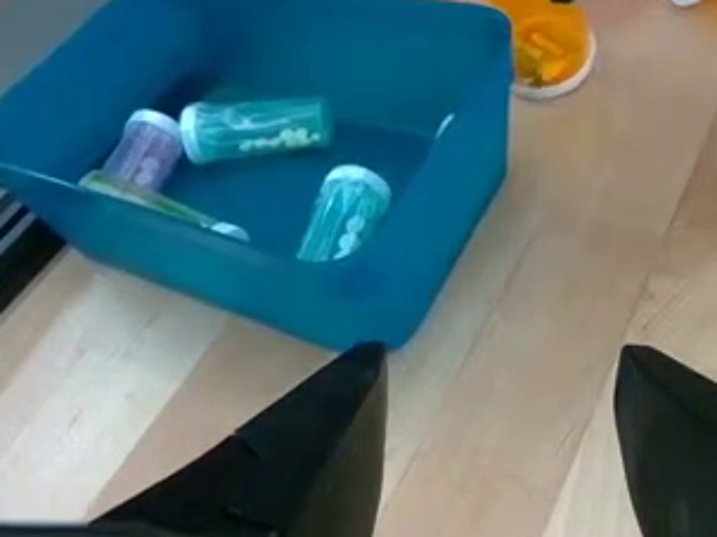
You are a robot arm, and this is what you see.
Looking through the camera, the point at <294, 382> is about 28.1 centimetres away.
Of the blue bin at <240, 173> and the point at <55, 445>, the lower depth value goes to the point at <55, 445>.
The z-distance from the camera to the point at <221, 434> is 27.5 centimetres.
Measured from the camera, the point at <3, 500> is 28.2 centimetres away.
The blue bin at <240, 173> lies at a distance from the point at <294, 382> of about 11.6 centimetres.
